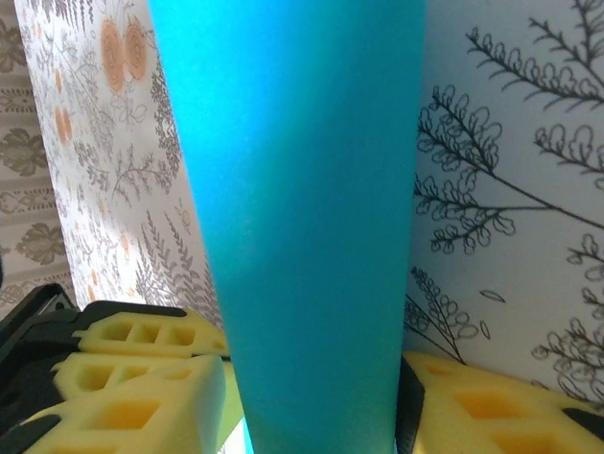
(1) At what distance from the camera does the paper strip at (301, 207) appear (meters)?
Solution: 0.057 meters from the camera.
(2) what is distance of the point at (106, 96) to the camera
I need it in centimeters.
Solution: About 24.3 centimeters.
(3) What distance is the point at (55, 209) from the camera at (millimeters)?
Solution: About 582 millimeters.
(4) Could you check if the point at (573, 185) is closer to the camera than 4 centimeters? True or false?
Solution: False
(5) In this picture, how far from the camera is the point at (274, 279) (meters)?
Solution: Its depth is about 0.063 meters.
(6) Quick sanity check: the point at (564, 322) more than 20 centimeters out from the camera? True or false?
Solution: False
